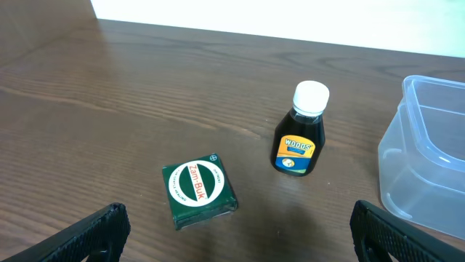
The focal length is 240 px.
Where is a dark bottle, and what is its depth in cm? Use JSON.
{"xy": [299, 131], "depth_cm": 23.6}
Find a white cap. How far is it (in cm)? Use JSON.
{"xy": [312, 91], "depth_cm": 21.5}
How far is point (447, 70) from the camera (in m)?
0.471
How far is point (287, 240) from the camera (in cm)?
22.7
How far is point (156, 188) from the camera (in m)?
0.266
